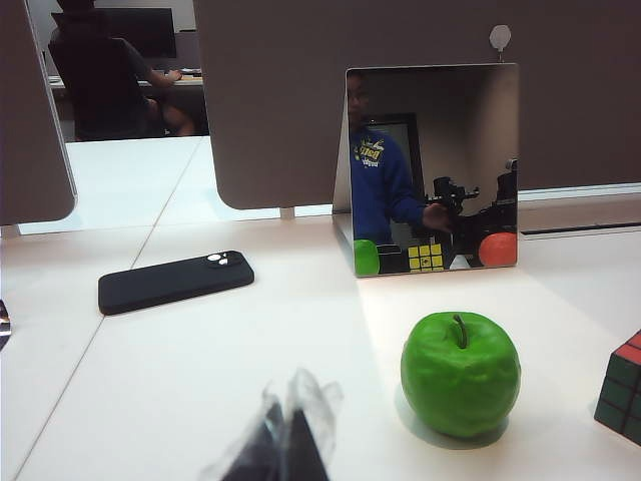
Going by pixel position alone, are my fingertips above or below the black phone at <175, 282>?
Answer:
The fingertips appear below the black phone at <175, 282> in the 2D image.
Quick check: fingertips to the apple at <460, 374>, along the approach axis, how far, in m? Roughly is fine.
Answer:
About 0.14 meters, forward only.
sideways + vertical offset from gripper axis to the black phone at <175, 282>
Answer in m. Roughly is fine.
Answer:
Shift 0.16 meters left and 0.20 meters down.
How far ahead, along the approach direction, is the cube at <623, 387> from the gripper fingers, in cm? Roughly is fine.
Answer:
15 centimeters in the pointing direction.
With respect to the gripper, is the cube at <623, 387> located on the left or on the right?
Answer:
Right, that's it.
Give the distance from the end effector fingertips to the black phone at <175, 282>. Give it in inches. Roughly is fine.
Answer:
approx 17 inches
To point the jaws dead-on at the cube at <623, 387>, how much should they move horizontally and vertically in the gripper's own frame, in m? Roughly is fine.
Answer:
The gripper should go 0.20 meters right and 0.15 meters down.
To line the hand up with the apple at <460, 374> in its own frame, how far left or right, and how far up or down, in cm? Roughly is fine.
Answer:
It's 9 centimeters right and 13 centimeters down.
